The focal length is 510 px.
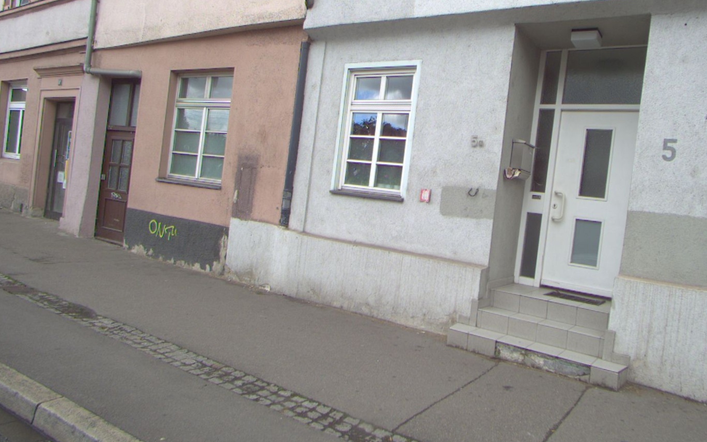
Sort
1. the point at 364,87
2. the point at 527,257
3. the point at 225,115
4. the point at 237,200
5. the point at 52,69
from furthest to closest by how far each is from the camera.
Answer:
1. the point at 52,69
2. the point at 225,115
3. the point at 237,200
4. the point at 364,87
5. the point at 527,257

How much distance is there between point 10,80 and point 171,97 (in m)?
6.51

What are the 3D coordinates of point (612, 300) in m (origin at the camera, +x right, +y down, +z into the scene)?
(2.95, 0.87, 5.54)

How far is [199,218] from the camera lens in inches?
332

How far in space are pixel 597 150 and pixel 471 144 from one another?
8.09 feet

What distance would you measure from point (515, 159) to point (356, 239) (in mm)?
2271

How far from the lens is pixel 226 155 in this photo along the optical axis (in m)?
8.10

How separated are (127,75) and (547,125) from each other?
730 cm

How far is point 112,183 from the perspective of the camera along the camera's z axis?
34.5ft

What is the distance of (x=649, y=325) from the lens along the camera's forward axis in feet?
14.3

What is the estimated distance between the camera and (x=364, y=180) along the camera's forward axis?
22.5 ft

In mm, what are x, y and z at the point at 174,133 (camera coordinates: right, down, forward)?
(-3066, -1453, 9199)

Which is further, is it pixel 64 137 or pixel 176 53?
pixel 64 137

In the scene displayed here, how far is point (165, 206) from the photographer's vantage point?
29.3 feet

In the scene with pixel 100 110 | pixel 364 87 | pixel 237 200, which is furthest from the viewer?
pixel 100 110

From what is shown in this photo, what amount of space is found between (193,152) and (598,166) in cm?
641

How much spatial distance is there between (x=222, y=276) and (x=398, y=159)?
129 inches

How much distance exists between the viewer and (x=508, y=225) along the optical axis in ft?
19.1

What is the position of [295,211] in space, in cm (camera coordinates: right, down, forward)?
(-80, -13, 729)

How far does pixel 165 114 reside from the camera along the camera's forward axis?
357 inches

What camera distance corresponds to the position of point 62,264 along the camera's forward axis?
26.0 ft

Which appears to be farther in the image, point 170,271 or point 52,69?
point 52,69
